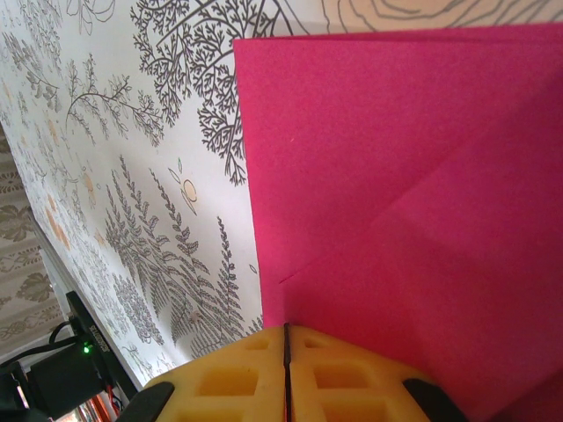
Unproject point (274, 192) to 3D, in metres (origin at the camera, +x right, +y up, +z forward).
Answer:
(-0.002, 0.004, 0.078)

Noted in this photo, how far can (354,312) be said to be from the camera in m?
0.072

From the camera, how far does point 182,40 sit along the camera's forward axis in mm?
87

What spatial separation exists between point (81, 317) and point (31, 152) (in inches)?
7.84

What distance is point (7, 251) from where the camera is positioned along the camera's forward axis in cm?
56.9

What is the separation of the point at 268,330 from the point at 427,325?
1.56 inches

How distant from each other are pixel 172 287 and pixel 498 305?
13.3 cm

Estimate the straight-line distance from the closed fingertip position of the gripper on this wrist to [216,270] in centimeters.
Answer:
3.6

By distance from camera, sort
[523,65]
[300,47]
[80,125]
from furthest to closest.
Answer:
1. [80,125]
2. [300,47]
3. [523,65]

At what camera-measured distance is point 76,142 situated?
0.193m

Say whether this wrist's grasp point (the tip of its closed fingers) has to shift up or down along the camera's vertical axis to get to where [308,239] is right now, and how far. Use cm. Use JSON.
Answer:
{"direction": "up", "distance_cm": 2.9}

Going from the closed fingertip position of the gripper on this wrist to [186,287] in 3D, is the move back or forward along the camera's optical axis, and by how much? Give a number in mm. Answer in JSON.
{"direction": "forward", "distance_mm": 47}

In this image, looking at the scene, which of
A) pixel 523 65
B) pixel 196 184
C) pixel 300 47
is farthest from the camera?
pixel 196 184

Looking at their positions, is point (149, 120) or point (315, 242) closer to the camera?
point (315, 242)

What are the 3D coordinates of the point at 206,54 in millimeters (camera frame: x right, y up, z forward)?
(-19, 37, 82)

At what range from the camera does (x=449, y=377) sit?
60 millimetres

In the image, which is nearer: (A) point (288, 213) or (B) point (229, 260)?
(A) point (288, 213)

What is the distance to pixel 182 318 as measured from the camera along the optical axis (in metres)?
0.158

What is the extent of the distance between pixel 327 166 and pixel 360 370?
4.1cm

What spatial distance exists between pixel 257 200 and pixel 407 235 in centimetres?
3.9

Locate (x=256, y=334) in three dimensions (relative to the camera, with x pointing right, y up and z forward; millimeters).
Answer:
(-7, -30, 83)

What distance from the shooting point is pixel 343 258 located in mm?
70

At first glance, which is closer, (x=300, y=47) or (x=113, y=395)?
(x=300, y=47)

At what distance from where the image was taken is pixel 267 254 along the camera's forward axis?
0.088 m

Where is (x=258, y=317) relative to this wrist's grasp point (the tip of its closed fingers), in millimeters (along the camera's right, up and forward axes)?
(-9, 3, 12)

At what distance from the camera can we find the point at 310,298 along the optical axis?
0.267ft

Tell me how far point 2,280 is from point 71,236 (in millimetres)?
413
